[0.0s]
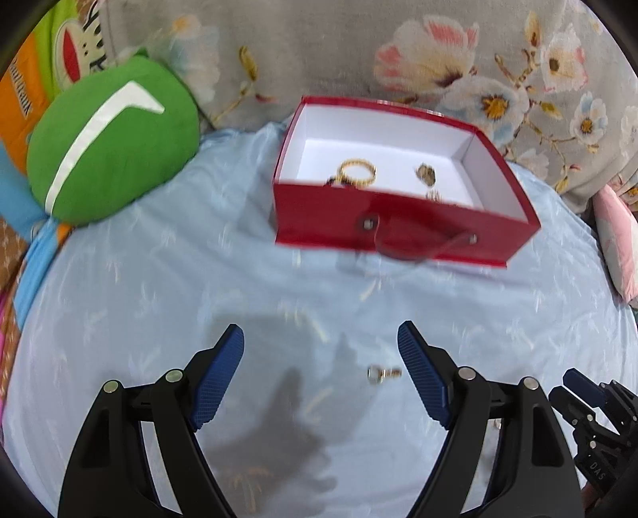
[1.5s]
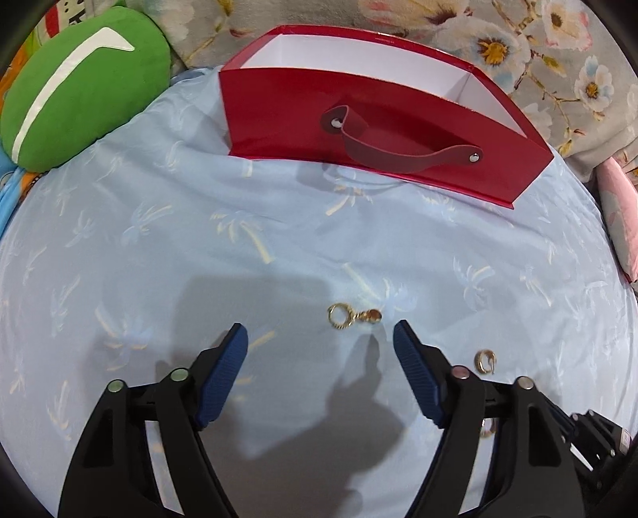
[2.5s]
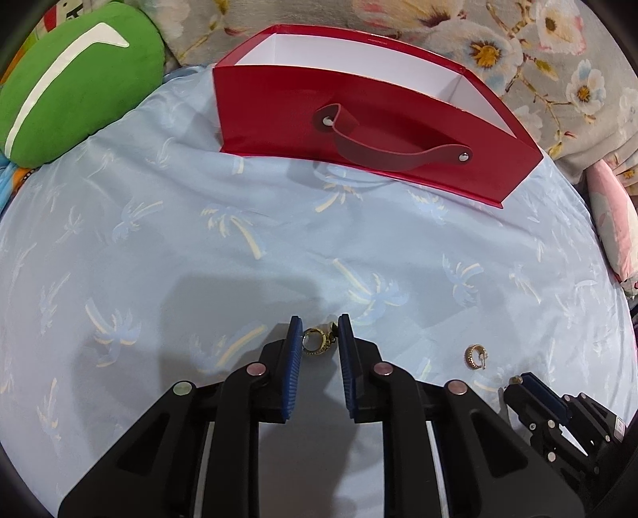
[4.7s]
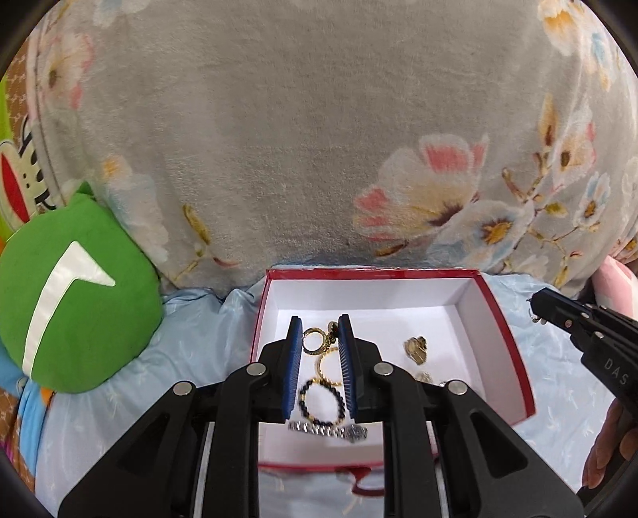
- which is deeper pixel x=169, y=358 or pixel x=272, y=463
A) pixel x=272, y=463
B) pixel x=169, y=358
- B
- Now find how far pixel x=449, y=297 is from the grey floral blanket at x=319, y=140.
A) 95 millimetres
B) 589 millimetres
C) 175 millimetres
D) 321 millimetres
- D
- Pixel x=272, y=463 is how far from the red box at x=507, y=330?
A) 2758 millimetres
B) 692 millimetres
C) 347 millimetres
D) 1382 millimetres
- C
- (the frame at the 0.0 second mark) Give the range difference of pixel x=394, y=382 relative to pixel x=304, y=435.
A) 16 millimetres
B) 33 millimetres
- B
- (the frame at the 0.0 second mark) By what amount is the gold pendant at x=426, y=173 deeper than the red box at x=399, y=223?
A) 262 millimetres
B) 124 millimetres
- B
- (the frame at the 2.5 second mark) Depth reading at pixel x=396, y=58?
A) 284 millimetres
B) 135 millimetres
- A
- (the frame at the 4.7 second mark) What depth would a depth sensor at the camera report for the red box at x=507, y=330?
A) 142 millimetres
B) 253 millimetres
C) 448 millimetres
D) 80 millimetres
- B
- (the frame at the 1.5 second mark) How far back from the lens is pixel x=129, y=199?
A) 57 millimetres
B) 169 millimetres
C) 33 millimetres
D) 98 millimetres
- B
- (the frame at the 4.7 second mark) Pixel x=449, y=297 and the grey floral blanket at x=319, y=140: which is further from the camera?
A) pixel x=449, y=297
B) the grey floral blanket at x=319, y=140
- A
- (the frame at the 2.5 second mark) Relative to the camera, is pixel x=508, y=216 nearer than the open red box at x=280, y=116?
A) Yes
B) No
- B
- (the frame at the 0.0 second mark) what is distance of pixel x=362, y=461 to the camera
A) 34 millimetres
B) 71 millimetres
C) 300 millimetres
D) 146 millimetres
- D
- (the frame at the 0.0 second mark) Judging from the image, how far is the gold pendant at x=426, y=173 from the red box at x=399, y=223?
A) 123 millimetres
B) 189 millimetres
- B
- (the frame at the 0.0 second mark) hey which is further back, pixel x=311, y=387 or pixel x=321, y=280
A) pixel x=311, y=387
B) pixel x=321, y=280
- B
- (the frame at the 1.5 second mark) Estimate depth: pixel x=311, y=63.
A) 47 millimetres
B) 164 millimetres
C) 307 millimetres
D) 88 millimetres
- C
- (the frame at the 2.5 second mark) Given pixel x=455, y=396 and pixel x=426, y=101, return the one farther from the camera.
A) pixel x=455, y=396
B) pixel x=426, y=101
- B
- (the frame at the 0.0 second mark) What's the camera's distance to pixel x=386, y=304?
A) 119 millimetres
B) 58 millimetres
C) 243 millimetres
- C
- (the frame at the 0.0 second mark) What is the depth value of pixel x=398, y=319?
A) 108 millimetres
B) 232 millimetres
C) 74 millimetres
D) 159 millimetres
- B
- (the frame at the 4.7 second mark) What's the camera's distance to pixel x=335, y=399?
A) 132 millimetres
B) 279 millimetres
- B
